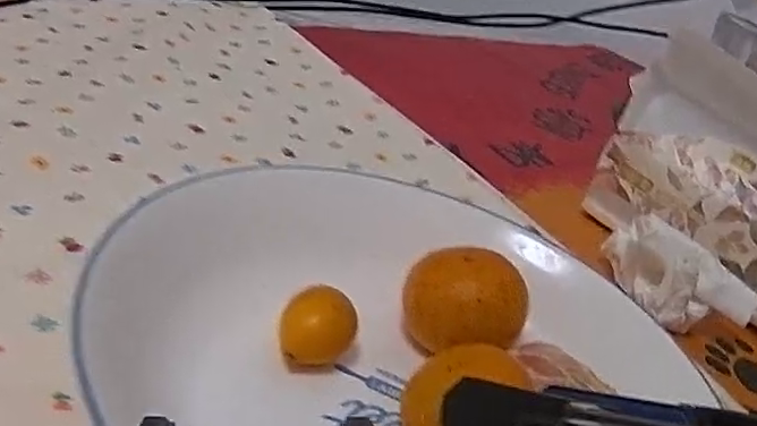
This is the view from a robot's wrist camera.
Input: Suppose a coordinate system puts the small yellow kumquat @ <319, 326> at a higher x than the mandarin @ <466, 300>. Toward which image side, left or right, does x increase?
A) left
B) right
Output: A)
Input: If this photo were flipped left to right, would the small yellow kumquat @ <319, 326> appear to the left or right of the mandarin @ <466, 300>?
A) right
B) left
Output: A)
